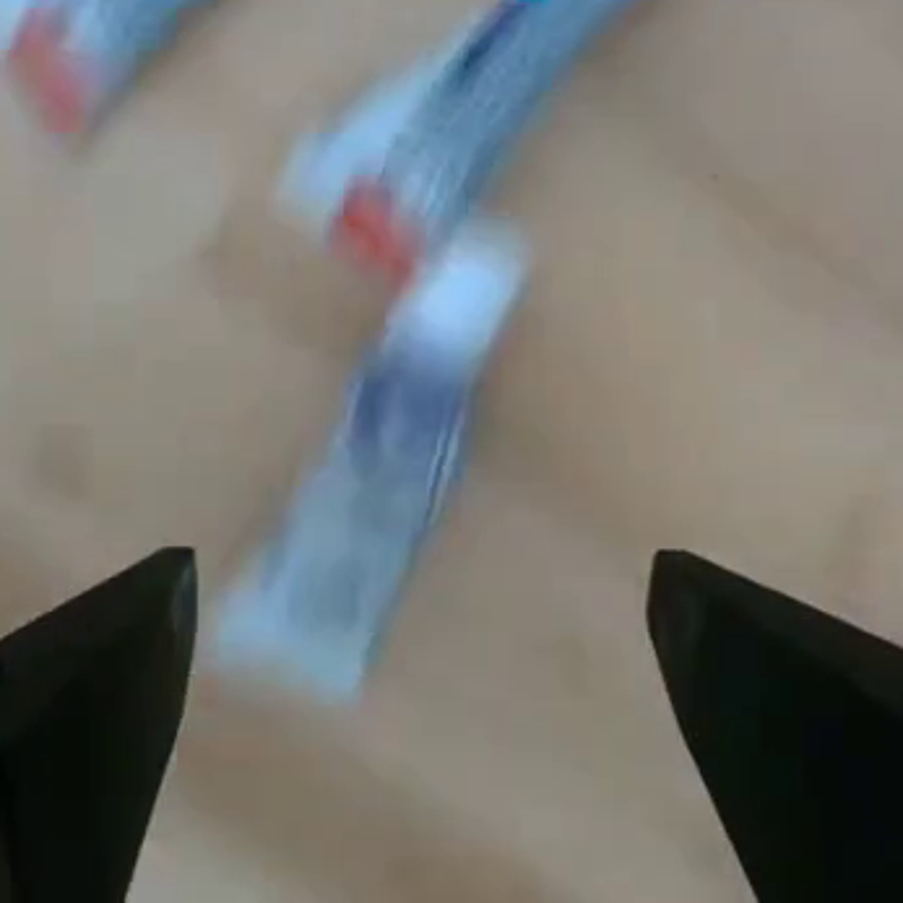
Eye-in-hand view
Q: What planar move lines the claw up with the white toothpaste tube at 74,22, no forward motion, in inches?
A: left 2.4, then up 2.9
Q: What vertical offset, in the gripper frame, lies between the small toothpaste tube at 318,592 and the gripper's approach axis, in inches?
A: down 1.3
Q: In the direction the gripper is pointing, how far off is the white toothpaste tube at 74,22, in inches?
A: 3.2
Q: does the tool need to go right to center on the small toothpaste tube at 318,592
Write 1 for yes and 0 for no.
A: 0
Q: Would the gripper still be short of the small toothpaste tube at 318,592 after advancing 1 inch in the direction it points? Write 1 for yes and 0 for no.
A: 1
